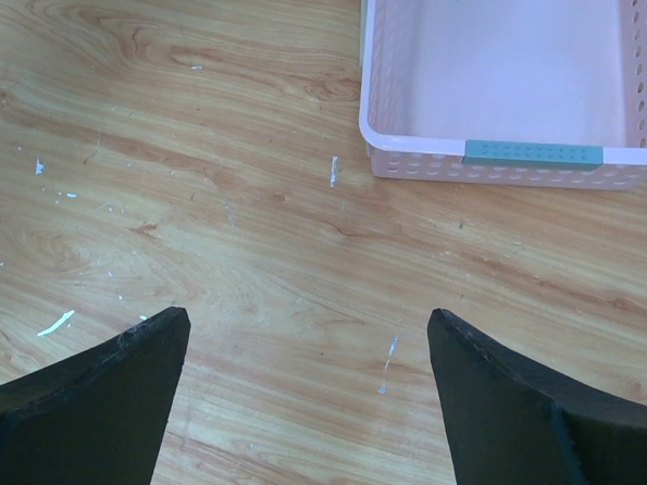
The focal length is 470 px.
How far is the fingertip position from the pink basket at (x=536, y=92)? Round it.
About 32 centimeters

